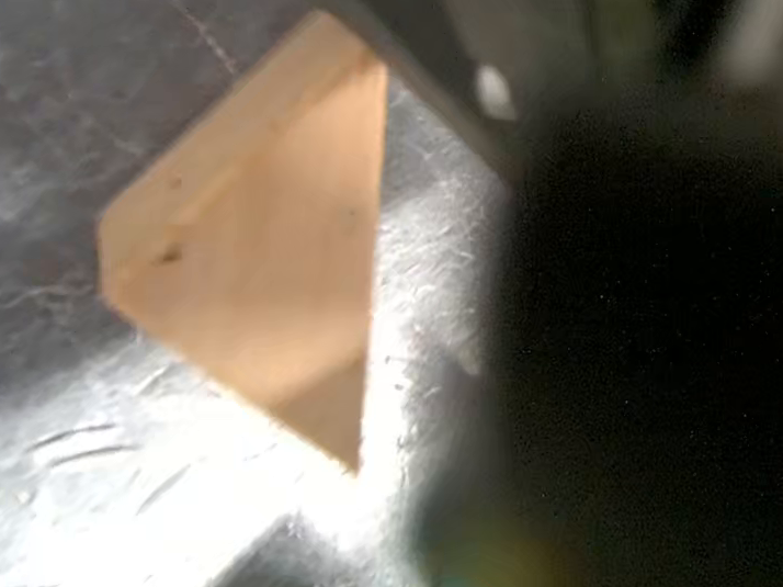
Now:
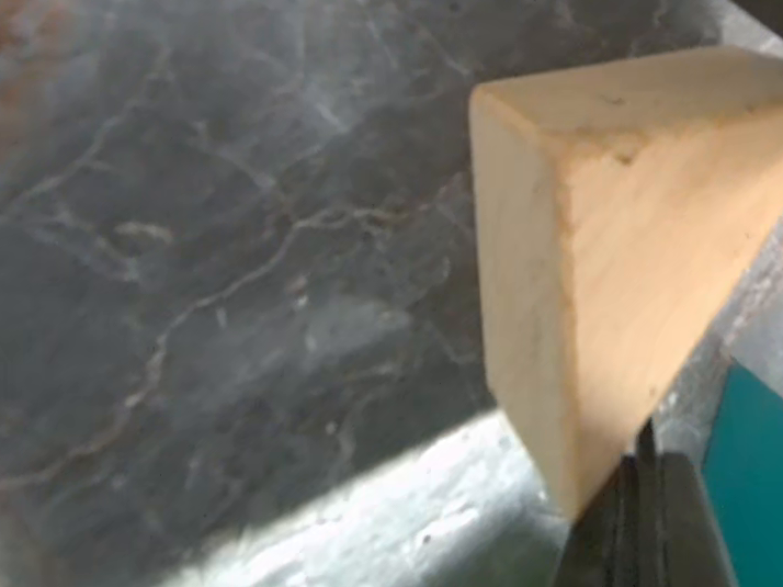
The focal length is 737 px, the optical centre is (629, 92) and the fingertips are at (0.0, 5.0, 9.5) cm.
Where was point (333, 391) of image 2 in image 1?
[24, 461]
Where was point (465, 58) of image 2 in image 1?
[137, 139]
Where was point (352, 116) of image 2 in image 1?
[16, 204]
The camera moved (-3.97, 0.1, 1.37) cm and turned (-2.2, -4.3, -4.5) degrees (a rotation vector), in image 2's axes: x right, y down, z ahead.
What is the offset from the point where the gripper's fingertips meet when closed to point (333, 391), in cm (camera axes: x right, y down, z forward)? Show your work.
Match in image 1: (24, 461)
Lens distortion: small
With the camera's turn undone = (24, 461) rotated by (2.2, 4.3, 4.5) degrees = (97, 364)
Disparity in x = 97 - 333 = -236 px
Pixels from centre = 97 - 629 = -532 px
Depth = (focal length × move right - pixels from centre × move ahead) / disparity = (737 × (-3.97) - (-532) × 1.37) / (-236) = (-2925.89 - (-728.84)) / (-236) = -2197.05 / (-236) = 9.3 cm
Right of the camera ≈ -3.7 cm
Down from the camera ≈ 3.5 cm
From the fingertips = (right, down, depth) - fingertips = (-3.7, 3.5, 9.3) - (0.0, 5.0, 9.5) = (-3.7, -1.5, -0.2) cm
If I closed now, would that point be between the fingertips? maybe
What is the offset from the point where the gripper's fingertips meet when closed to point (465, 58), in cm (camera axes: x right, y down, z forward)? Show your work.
Match in image 1: (137, 139)
Lens distortion: small
With the camera's turn undone = (137, 139) rotated by (2.2, 4.3, 4.5) degrees = (213, 74)
Disparity in x = 213 - 465 = -252 px
Pixels from centre = 213 - 629 = -416 px
Depth = (focal length × move right - pixels from centre × move ahead) / disparity = (737 × (-3.97) - (-416) × 1.37) / (-252) = (-2925.89 - (-569.92)) / (-252) = -2355.97 / (-252) = 9.3 cm
Right of the camera = (x - centre x) × depth / focal length = (465 - 629) × 9.3 / 737 = -2.1 cm
Down from the camera = (y - centre y) × depth / focal length = (58 - 92) × 9.3 / 737 = -0.4 cm
From the fingertips = (right, down, depth) - fingertips = (-2.1, -0.4, 9.3) - (0.0, 5.0, 9.5) = (-2.1, -5.4, -0.2) cm
If I closed now, would that point be between the fingertips? no
